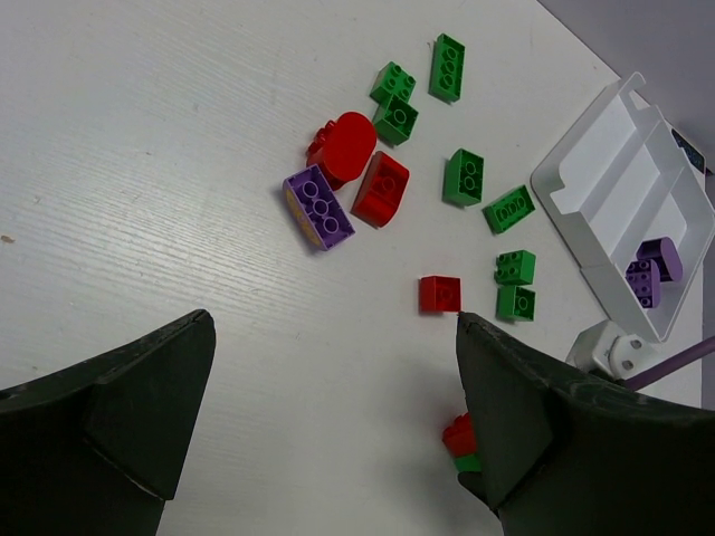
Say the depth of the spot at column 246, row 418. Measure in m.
0.320m
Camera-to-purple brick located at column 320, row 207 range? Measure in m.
0.350m
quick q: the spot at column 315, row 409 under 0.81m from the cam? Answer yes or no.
yes
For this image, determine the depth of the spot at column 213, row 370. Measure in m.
0.312m
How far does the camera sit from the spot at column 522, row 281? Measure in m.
0.442m
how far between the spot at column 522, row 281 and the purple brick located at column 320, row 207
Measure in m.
0.227m
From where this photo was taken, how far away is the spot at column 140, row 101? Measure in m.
0.308m
